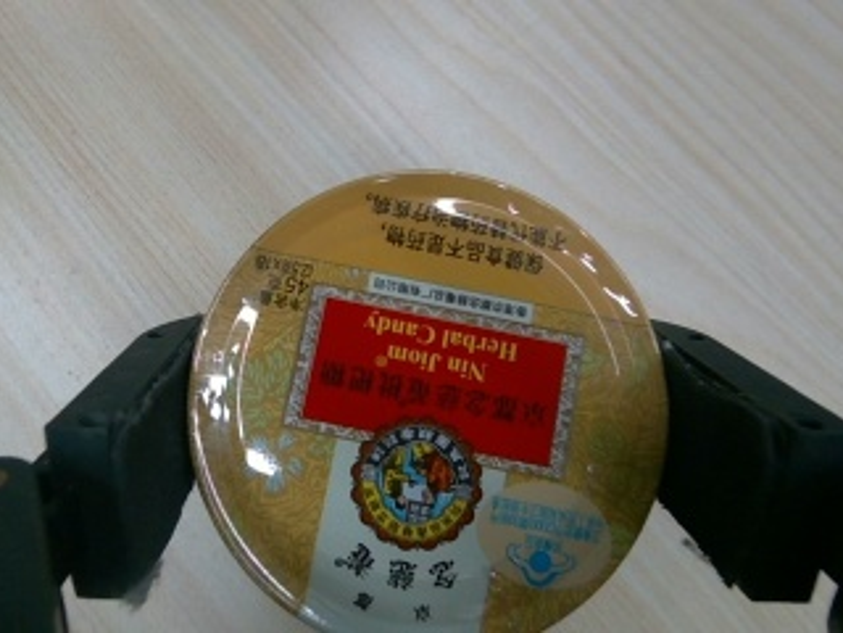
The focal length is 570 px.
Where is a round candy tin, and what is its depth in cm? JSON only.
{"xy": [428, 407], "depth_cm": 6.9}
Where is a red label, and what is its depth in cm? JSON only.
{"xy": [404, 365], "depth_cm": 7.0}
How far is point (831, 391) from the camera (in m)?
0.16
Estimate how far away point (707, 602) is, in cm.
14.4
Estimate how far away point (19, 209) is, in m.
0.15
